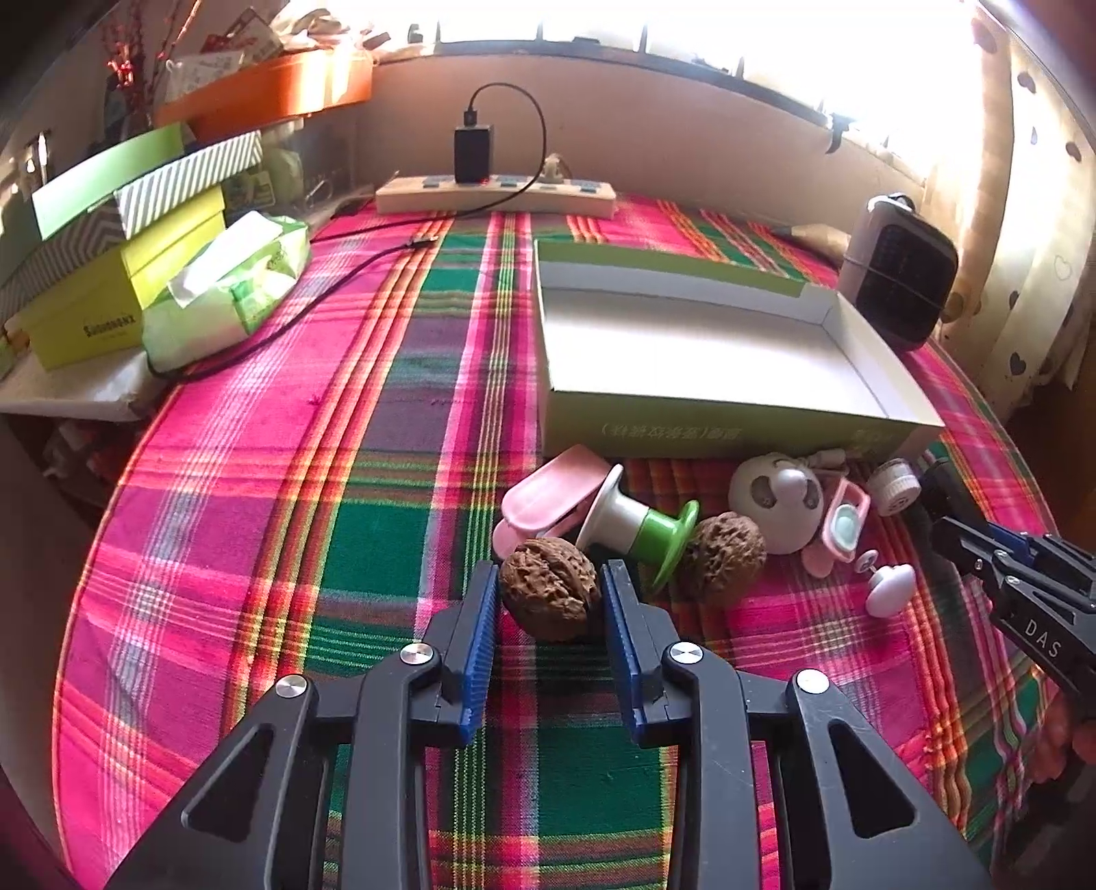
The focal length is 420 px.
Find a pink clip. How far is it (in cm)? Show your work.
Pixel: (549, 502)
Edge pixels: (492, 544), (605, 462)
Apparent size = √((605 - 492)² + (544 - 462)²) = 140 px
Physical size ≈ 4.7 cm
Depth = focal length × physical size / apparent size = 420 × 4.7 / 140 = 14.1 cm
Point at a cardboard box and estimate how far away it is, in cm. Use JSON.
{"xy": [664, 353], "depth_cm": 22.3}
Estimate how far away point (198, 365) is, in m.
0.196
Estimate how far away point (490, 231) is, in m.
0.333
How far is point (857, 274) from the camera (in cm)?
26.8
